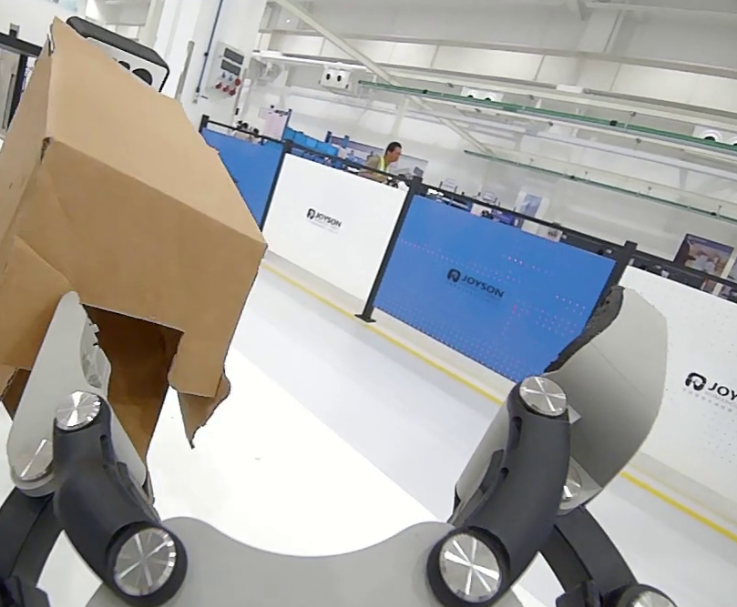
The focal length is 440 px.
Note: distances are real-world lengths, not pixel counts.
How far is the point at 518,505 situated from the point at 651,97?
19.973 feet

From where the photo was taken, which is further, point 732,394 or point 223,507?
point 732,394

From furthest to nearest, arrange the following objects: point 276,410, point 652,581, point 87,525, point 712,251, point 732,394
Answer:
point 712,251 → point 732,394 → point 652,581 → point 276,410 → point 87,525

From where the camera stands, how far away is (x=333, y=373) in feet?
7.312

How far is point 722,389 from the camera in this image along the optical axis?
2.259 m

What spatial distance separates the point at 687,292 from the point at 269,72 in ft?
18.222

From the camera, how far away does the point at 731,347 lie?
2.245 metres

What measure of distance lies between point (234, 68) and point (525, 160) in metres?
3.589

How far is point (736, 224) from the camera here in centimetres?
483.6

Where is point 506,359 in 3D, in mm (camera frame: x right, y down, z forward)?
(789, 353, 2778)

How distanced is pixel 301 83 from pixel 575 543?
21.408 ft

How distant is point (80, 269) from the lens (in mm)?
131

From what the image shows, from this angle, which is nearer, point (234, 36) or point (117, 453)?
point (117, 453)

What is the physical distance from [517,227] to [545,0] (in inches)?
148.29

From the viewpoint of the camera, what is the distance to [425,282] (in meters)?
2.990

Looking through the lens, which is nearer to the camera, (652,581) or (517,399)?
(517,399)

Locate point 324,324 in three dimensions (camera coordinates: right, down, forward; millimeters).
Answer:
(-326, 155, 2817)

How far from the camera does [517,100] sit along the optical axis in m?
5.468

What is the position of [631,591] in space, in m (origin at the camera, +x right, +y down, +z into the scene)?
(0.043, 0.048, 0.077)

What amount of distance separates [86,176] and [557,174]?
5900 millimetres

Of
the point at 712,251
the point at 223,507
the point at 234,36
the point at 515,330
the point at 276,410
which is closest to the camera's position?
the point at 223,507

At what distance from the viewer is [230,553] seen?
0.201 ft

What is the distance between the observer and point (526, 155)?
17.870 feet
